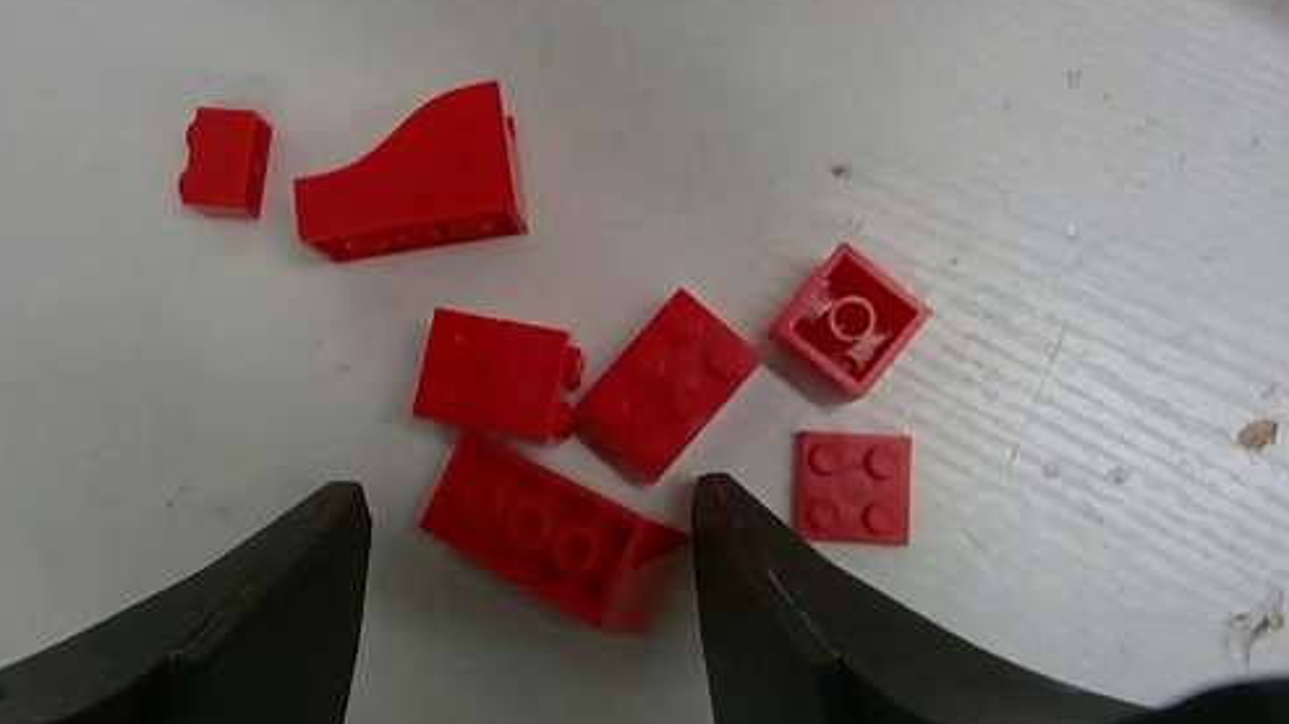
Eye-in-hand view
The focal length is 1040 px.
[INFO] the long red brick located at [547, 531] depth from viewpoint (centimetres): 14
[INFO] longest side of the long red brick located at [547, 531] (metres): 0.04
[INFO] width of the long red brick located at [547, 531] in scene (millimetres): 16
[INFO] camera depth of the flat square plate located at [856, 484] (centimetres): 15
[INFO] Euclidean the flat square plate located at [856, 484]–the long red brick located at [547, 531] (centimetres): 4
